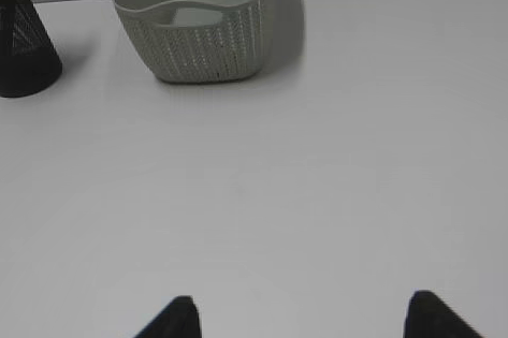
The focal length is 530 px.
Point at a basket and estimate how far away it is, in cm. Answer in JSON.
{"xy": [204, 37], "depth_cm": 48.9}
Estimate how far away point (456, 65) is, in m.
0.53
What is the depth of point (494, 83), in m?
0.52
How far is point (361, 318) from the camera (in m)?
0.37
